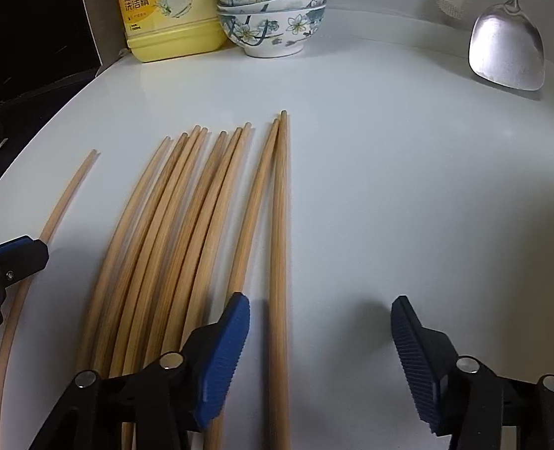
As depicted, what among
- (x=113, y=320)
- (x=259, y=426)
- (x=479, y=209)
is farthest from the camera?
(x=479, y=209)

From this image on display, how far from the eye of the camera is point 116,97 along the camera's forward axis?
0.286 meters

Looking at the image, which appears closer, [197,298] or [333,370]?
[333,370]

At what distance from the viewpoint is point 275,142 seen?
0.645 feet

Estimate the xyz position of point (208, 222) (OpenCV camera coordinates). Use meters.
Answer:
(-0.036, -0.002, 0.158)

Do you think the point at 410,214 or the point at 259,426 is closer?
the point at 259,426

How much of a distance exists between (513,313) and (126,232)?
8.20 inches

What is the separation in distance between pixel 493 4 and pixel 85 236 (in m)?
0.467

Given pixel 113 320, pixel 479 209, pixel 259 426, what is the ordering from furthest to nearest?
pixel 479 209 → pixel 113 320 → pixel 259 426

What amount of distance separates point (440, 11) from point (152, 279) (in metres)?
0.405

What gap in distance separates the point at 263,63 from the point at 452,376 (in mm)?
312

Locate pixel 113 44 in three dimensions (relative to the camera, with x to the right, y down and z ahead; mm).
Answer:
(-265, -277, 366)

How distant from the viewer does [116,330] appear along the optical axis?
12.5cm

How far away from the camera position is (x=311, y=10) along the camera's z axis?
24.5cm

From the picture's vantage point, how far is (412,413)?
9.2 cm

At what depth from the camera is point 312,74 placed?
261 millimetres

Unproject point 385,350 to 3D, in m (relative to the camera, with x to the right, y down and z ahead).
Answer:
(0.042, 0.051, 0.110)

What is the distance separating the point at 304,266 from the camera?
13.9cm

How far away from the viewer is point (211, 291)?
0.135m

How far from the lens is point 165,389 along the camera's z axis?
0.066 m

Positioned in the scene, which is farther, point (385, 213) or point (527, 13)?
point (527, 13)

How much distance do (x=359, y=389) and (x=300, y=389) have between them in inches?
0.89

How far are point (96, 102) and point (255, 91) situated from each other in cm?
19.9
